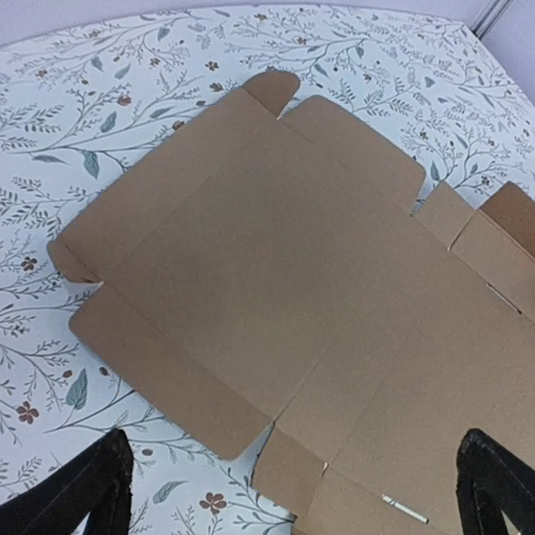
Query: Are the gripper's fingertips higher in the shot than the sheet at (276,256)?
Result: No.
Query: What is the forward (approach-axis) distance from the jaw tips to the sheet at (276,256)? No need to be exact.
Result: 10 inches more.
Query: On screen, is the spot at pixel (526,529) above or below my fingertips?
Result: The spot at pixel (526,529) appears below the fingertips in the photo.
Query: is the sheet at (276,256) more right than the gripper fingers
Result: No.
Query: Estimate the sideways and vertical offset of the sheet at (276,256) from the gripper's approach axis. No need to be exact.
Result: It's 1 inch left and 2 inches down in the gripper's frame.
